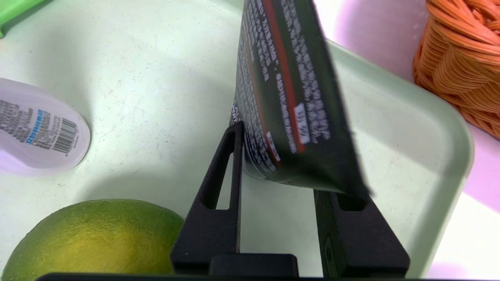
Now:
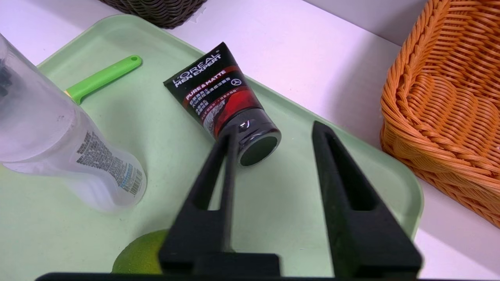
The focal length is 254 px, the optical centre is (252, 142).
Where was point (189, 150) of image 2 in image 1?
[146, 93]
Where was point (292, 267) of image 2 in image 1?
[280, 244]
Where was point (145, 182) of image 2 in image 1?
[88, 136]
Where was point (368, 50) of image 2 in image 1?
out of view
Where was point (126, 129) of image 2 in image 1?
[64, 68]
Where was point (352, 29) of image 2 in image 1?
out of view
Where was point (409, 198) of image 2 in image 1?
[451, 151]
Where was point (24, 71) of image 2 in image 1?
out of view
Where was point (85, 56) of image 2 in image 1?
out of view
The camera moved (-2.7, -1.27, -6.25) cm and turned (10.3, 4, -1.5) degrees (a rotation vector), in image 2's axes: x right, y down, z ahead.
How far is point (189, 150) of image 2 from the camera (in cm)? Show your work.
Match in image 1: (146, 93)
Lens distortion: small
Without the rotation = (146, 93) rotated by (-10.3, -4, 1.5) degrees = (128, 135)
Disparity in x = 128 - 189 = -61 px
Pixels from centre = 128 - 252 = -124 px
Depth = (focal length × move right - pixels from centre × move ahead) / disparity = (254 × (-2.7) - (-124) × (-6.25)) / (-61) = (-685.8 - 775) / (-61) = -1460.8 / (-61) = 23.9 cm
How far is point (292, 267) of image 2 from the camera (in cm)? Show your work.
Match in image 1: (280, 244)
Lens distortion: small
Without the rotation = (280, 244) rotated by (-10.3, -4, 1.5) degrees = (260, 302)
Disparity in y = 302 - 267 = 35 px
Pixels from centre = 302 - 142 = 160 px
Depth = (focal length × move down - pixels from centre × move ahead) / disparity = (254 × (-1.27) - 160 × (-6.25)) / 35 = (-322.58 - (-1000)) / 35 = 677.42 / 35 = 19.4 cm
